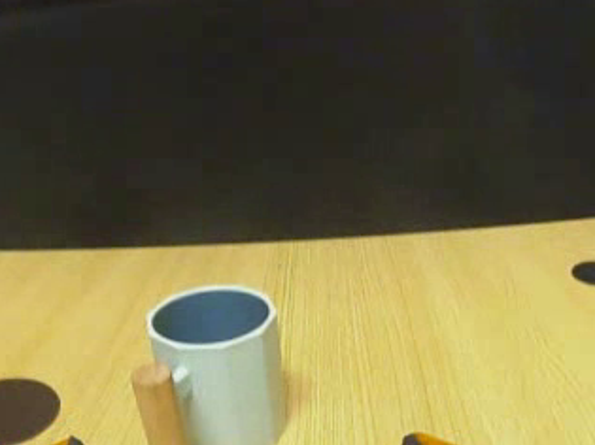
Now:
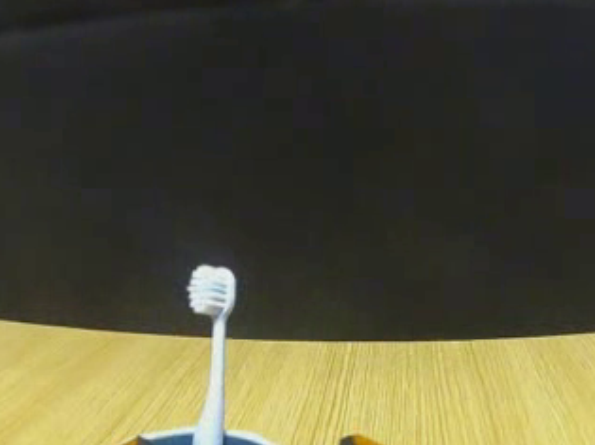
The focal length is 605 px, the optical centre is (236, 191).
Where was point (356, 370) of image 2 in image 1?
[298, 263]
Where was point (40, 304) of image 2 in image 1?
[37, 234]
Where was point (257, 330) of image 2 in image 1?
[217, 237]
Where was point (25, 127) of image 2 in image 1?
[20, 91]
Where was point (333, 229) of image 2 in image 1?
[272, 156]
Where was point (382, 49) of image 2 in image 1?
[304, 23]
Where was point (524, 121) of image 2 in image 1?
[412, 72]
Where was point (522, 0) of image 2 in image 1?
out of view
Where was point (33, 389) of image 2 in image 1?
[52, 300]
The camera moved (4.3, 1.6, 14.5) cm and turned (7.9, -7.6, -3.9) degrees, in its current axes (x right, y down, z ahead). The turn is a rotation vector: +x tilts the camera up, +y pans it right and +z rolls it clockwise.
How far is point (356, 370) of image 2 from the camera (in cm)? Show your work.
Match in image 1: (298, 263)
Lens distortion: too large to triangulate
Depth by eye ≈ 44.6 cm
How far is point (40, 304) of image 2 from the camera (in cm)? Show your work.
Match in image 1: (37, 234)
Lens distortion: too large to triangulate
Depth by eye ≈ 58.6 cm
